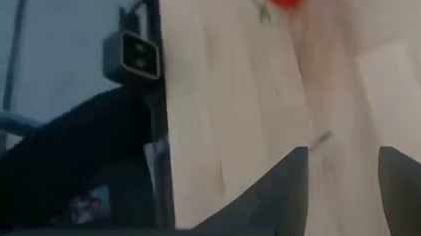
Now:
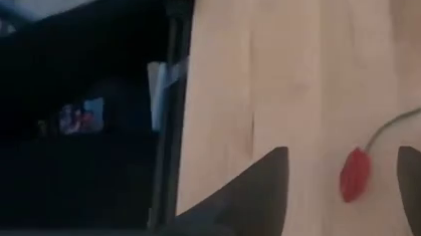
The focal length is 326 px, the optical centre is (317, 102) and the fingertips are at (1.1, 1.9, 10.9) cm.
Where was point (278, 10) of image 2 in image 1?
[225, 86]
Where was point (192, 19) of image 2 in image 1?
[166, 104]
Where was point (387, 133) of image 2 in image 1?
[312, 155]
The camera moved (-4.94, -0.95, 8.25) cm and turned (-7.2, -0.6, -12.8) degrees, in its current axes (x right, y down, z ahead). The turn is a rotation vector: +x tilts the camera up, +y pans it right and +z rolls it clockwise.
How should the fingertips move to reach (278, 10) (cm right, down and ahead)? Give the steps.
Same point in image 1: (225, 86)
Lens distortion: small
With the camera's turn undone = (225, 86) rotated by (7.2, 0.6, 12.8) degrees = (238, 25)
Shift in x = 238 − 278 = -40 px
Pixels from centre = 238 − 317 = -79 px
Depth = (focal length × move right − pixels from centre × move ahead) / shift = (326 × (-4.94) − (-79) × 8.25) / (-40) = (-1610.44 − (-651.75)) / (-40) = -958.69 / (-40) = 24.0 cm
Right of the camera = (x − centre x) × depth / focal length = (278 − 317) × 24.0 / 326 = -2.9 cm
Down from the camera = (y − centre y) × depth / focal length = (10 − 102) × 24.0 / 326 = -6.8 cm
From the fingertips = (right, down, depth) − fingertips = (-2.9, -6.8, 24.0) − (1.1, 1.9, 10.9) = (-4.0, -8.7, 13.1) cm
Between the fingers? no
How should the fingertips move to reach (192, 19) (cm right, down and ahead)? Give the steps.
Same point in image 1: (166, 104)
Lens distortion: small, but the parallax is too slight for a reliable depth
Estimated depth ≈ 25.8 cm
Right of the camera = (x − centre x) × depth / focal length = (192 − 317) × 25.8 / 326 = -9.9 cm
Down from the camera = (y − centre y) × depth / focal length = (19 − 102) × 25.8 / 326 = -6.6 cm
From the fingertips = (right, down, depth) − fingertips = (-9.9, -6.6, 25.8) − (1.1, 1.9, 10.9) = (-11.0, -8.5, 14.9) cm
Between the fingers? no
